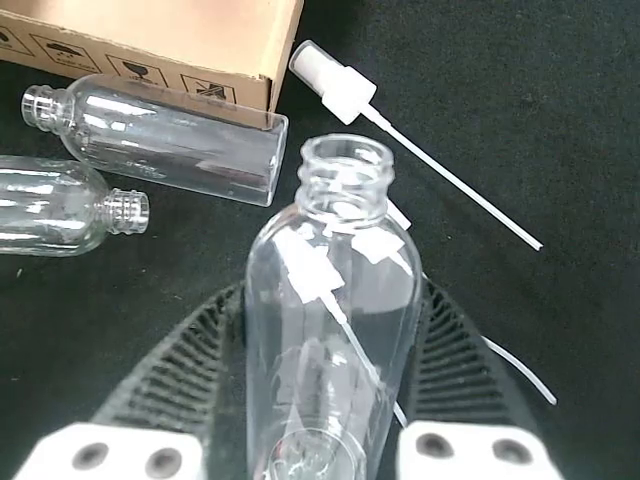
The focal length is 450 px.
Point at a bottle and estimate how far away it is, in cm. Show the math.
Location: (61, 209)
Edges: (70, 255), (76, 162)
Size in the image = sqrt((76 - 70)**2 + (255 - 162)**2) = 93 px
Real size ~ 3.8 cm
Distance from the camera = focal length * real size / size in the image = 450 * 3.8 / 93 = 18.4 cm
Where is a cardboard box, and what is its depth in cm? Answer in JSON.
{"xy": [218, 49], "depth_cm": 23.0}
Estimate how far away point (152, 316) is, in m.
0.208
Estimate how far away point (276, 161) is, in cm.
18.6
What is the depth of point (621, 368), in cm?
22.7
